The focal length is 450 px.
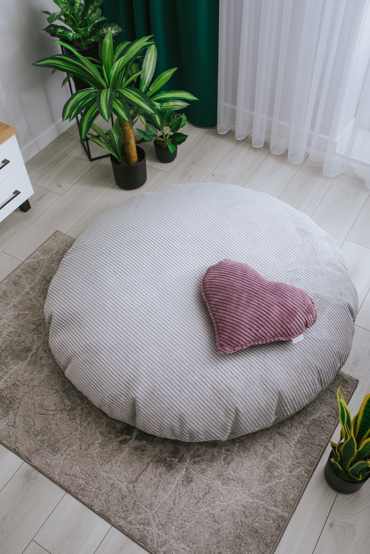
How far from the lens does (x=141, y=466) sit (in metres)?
1.52

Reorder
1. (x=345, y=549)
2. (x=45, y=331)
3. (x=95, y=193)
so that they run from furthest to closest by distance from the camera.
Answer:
(x=95, y=193) → (x=45, y=331) → (x=345, y=549)

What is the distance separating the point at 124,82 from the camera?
2018 millimetres

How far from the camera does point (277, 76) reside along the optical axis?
7.35 ft

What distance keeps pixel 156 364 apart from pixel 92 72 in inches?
50.2

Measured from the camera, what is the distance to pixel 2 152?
6.41 ft

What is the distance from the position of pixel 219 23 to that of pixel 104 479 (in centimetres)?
215

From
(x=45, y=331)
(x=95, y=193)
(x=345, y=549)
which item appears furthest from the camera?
(x=95, y=193)

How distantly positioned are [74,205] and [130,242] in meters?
0.76

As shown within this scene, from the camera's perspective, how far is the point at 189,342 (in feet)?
4.85

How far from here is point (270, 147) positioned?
8.26 ft

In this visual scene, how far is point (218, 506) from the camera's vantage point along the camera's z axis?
144 cm

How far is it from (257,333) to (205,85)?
5.49ft

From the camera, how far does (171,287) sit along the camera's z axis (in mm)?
1595

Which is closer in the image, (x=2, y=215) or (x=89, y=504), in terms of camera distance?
(x=89, y=504)

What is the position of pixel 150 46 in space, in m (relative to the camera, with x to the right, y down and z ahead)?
(-0.17, -1.11, 2.14)

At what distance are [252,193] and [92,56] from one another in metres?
1.10

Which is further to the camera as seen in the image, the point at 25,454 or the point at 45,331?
the point at 45,331

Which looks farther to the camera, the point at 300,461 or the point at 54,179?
the point at 54,179

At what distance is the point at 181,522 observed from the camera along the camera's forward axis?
55.7 inches

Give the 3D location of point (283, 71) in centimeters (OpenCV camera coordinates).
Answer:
(49, -102, 223)

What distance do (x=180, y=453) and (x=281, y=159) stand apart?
1.70 meters

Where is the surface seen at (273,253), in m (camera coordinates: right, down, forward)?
(0.33, -0.09, 1.69)
